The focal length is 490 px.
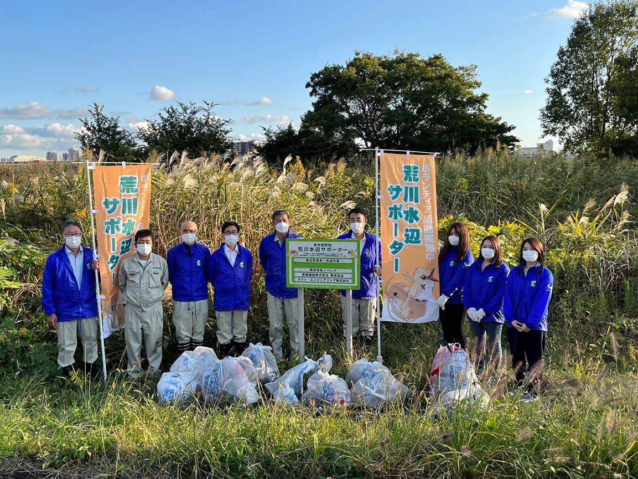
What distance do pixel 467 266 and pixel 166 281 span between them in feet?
10.7

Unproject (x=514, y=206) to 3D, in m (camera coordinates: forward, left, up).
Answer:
(9.32, -3.72, 0.63)

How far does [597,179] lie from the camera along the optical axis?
10387 mm

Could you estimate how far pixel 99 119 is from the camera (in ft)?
48.8

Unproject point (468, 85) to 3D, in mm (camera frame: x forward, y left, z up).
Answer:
(21373, -6514, 6714)

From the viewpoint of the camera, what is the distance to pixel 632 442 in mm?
3056

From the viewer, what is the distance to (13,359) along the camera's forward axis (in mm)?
5229

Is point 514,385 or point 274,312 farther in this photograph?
point 274,312

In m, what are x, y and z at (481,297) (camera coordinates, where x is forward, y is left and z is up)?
(4.83, -1.60, -0.57)

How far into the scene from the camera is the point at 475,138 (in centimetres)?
2077

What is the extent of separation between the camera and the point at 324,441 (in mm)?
3406

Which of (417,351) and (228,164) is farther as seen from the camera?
(228,164)

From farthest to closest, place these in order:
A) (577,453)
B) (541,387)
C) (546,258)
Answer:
1. (546,258)
2. (541,387)
3. (577,453)

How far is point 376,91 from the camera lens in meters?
21.0

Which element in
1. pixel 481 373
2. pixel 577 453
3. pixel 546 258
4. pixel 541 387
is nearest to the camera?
pixel 577 453

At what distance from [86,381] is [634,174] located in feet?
36.4

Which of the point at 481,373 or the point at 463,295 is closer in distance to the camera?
the point at 481,373

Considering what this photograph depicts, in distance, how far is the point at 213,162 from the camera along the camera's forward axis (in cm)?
734

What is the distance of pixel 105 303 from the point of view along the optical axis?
16.9 feet

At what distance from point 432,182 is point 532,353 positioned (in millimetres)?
2110

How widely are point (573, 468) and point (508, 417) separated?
457mm

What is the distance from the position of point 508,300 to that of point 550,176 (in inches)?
265

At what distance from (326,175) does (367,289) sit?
5.27 metres
